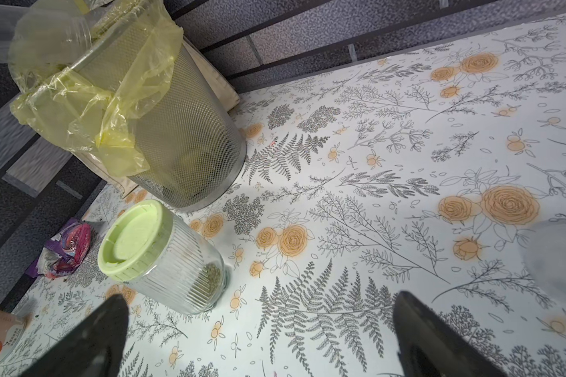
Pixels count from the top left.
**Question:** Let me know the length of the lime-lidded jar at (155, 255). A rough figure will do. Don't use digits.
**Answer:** Fifteen centimetres

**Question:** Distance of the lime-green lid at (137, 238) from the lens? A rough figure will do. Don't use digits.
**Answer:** Twenty-eight centimetres

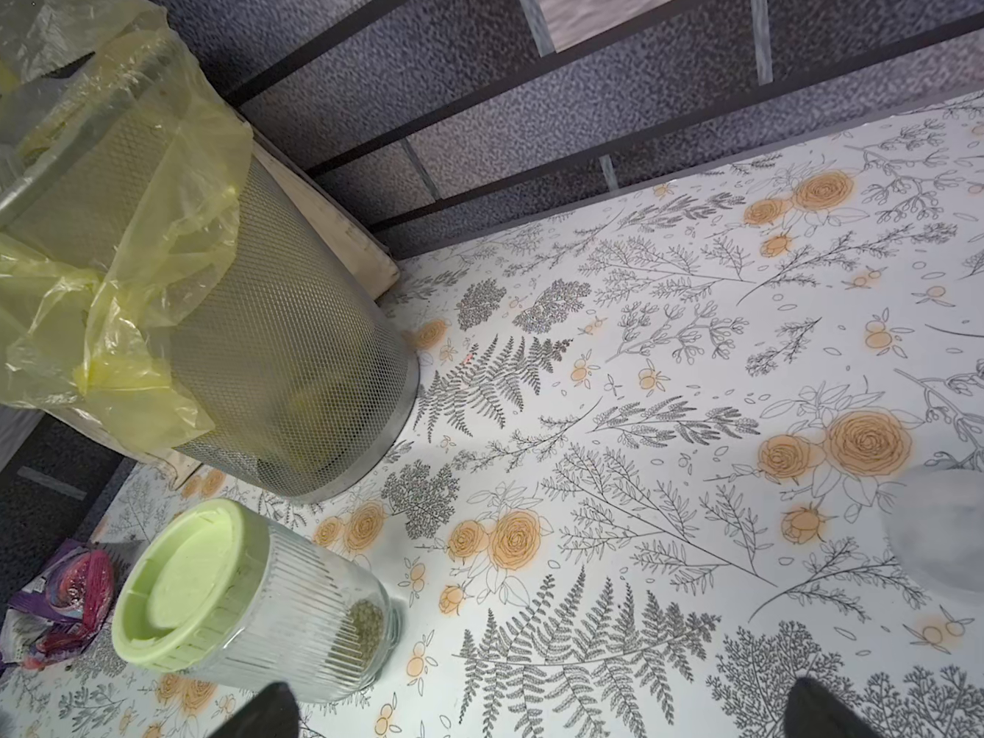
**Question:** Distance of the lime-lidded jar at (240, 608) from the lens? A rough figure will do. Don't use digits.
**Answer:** Twenty-four centimetres

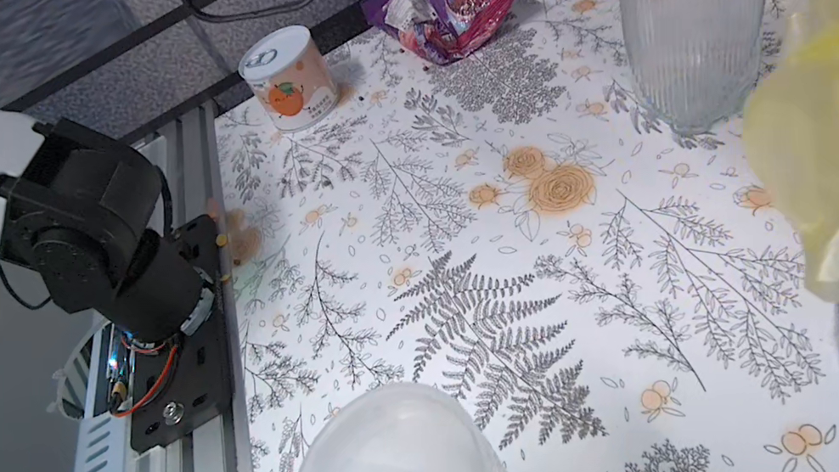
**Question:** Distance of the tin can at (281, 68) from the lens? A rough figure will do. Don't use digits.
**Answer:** Fifty-two centimetres

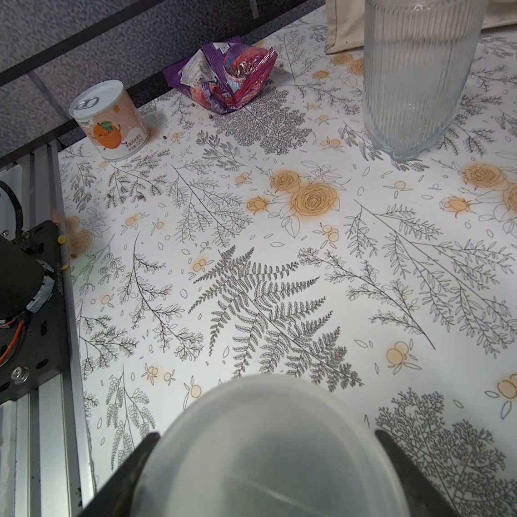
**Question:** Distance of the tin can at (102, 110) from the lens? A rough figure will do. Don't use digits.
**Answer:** Thirty-seven centimetres

